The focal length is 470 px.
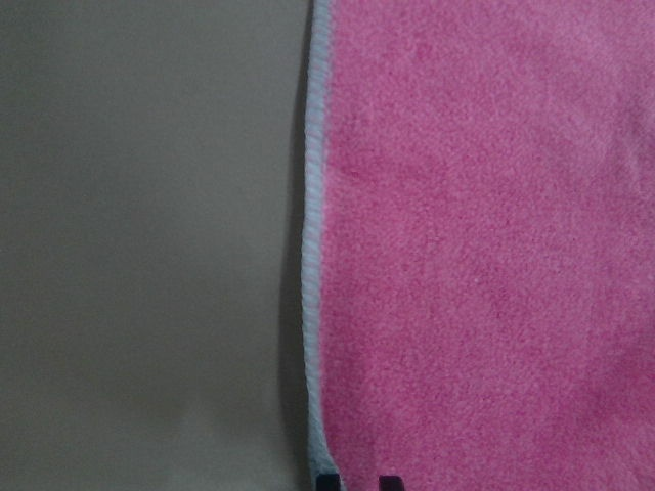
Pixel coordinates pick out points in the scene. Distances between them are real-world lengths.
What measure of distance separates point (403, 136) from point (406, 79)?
0.02 meters

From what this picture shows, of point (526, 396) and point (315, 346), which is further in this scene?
point (526, 396)

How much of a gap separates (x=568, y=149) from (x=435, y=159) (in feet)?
0.19

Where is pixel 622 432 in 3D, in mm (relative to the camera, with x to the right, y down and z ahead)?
(120, 75, 192)

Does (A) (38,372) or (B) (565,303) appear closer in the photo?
(A) (38,372)

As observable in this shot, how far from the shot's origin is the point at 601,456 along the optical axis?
0.19 metres

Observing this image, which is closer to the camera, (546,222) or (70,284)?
(70,284)

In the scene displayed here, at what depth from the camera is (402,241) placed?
163 mm

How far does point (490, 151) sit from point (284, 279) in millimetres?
88

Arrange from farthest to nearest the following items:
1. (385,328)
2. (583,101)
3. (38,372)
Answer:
(583,101)
(385,328)
(38,372)

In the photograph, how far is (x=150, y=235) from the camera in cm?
14.3

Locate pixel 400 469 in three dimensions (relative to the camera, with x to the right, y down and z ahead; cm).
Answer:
(2.6, 7.8, 16.7)

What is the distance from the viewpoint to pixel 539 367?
18.0cm

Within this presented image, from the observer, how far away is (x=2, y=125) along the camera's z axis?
13.1 cm

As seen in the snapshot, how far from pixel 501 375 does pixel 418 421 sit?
0.119 ft

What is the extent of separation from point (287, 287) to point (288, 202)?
1.10 inches

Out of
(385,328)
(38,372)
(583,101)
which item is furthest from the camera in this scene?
(583,101)

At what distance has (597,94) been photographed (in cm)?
18.5

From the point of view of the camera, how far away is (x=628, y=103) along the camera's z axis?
0.19 meters

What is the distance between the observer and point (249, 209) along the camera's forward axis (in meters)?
0.15

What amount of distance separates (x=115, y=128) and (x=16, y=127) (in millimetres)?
25

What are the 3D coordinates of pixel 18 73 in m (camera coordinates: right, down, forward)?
(-0.086, -0.049, 0.131)

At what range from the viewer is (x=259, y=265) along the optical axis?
5.99 inches
